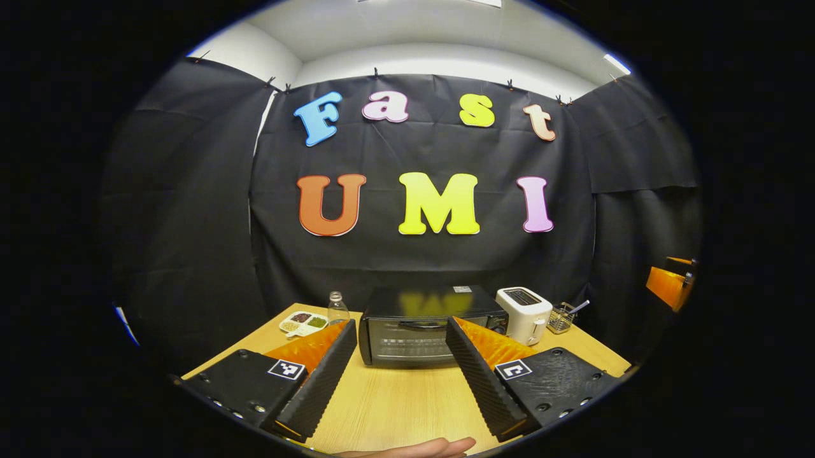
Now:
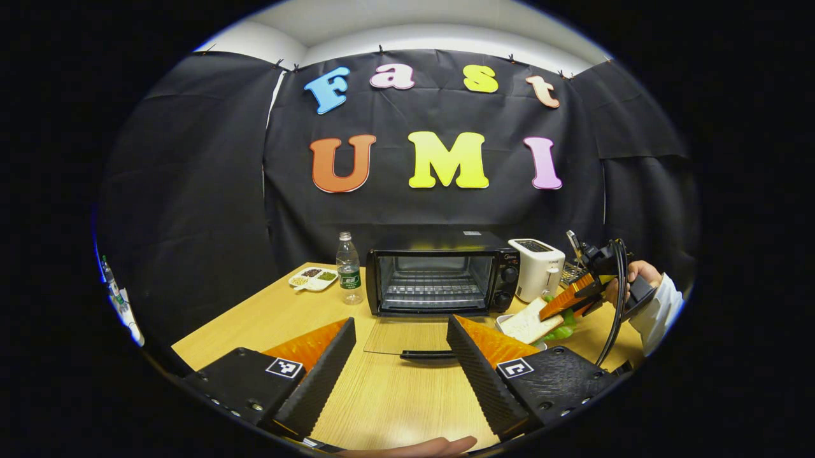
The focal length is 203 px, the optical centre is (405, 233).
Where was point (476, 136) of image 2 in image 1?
[469, 177]
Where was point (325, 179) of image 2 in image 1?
[312, 220]
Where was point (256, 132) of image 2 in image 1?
[243, 161]
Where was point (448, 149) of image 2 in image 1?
[440, 192]
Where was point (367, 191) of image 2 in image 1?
[355, 236]
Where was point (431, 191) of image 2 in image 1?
[421, 238]
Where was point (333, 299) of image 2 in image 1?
hidden
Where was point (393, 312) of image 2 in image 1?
[385, 362]
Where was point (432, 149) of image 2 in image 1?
[424, 193]
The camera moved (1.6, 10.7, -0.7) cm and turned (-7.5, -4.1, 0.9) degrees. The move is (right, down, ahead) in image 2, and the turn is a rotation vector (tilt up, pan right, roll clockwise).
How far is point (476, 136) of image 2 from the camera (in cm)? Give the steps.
Match in image 1: (469, 177)
Lens distortion: too large to triangulate
Depth by eye ≈ 79.8 cm
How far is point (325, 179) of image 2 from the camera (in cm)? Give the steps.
Match in image 1: (312, 220)
Lens distortion: too large to triangulate
Depth by eye ≈ 82.0 cm
